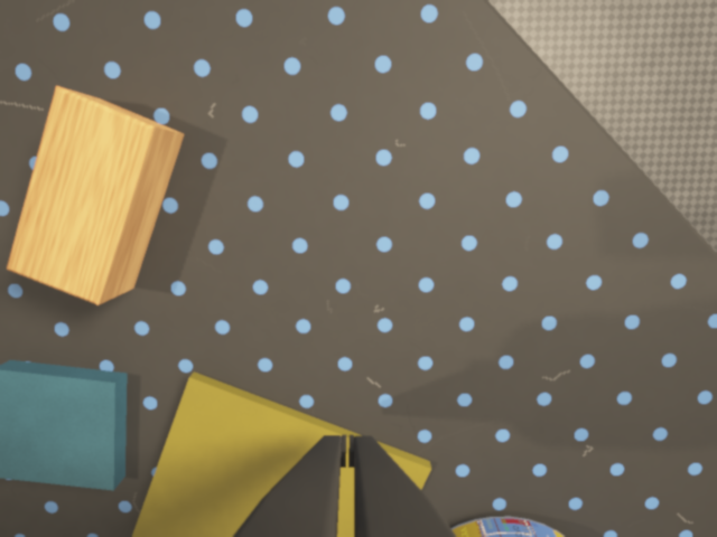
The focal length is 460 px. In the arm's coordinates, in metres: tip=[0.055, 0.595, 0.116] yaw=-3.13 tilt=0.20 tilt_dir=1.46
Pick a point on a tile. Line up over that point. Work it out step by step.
Tile: at (238, 462)
Spot straight below the gripper: (350, 399)
Offset right in the image ≈ -0.045 m
Offset up in the image ≈ -0.026 m
Image right, in the arm's axes = (cos(yaw), sin(yaw)) = (cos(-3.13), sin(-3.13)) = (-1.000, -0.012)
Image up, in the arm's axes = (-sin(yaw), cos(yaw)) = (0.012, -1.000)
Move = offset right × image right + offset up × image up = -0.045 × (-1.000, -0.012) + (-0.026) × (0.012, -1.000) = (0.045, 0.027) m
Goal = tip + move = (0.055, 0.595) + (0.045, 0.027) = (0.100, 0.622) m
Distance to move = √(0.045² + 0.027²) = 0.052 m
Lined up before the move (within 0.02 m)? 0.052 ≥ 0.02, so no
